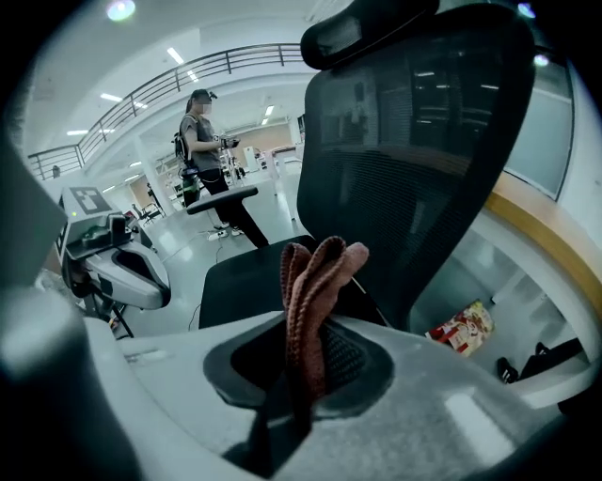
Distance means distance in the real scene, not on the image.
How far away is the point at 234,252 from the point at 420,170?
1.460 metres

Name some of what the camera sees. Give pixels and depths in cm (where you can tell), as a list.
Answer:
- snack packet (460, 328)
- person (203, 131)
- folded reddish-brown cloth (314, 281): 9.2 cm

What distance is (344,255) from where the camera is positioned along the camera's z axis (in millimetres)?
95

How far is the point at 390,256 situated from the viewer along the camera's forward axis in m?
0.200

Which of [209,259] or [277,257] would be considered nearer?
[277,257]

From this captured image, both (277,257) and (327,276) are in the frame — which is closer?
(327,276)

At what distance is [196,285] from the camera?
1058mm

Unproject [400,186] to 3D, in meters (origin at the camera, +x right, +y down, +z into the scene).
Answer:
(0.134, -0.080, 0.167)

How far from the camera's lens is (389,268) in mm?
204

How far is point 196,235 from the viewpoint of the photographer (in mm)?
1798

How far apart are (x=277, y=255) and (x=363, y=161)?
39.5cm

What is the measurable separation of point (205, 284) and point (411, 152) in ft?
2.065

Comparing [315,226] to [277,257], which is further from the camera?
[277,257]

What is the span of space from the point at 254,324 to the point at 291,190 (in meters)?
1.482

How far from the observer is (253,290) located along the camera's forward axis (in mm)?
397

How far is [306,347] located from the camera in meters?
0.086

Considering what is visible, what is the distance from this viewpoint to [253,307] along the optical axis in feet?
1.157

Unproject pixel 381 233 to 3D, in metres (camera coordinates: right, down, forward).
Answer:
(0.124, -0.018, 0.211)
